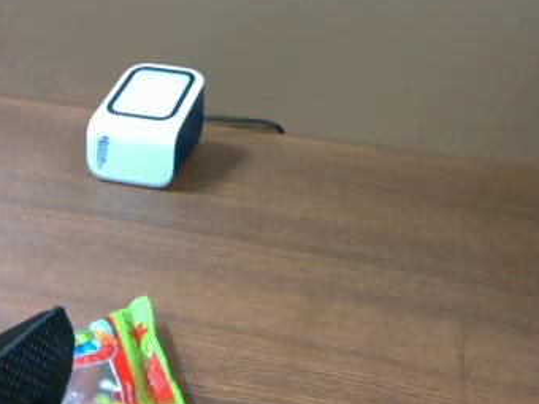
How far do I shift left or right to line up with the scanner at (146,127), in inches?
left: 6.6 inches
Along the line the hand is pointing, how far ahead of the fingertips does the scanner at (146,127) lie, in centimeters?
37.9 centimeters
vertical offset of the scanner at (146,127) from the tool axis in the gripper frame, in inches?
down: 4.4 inches
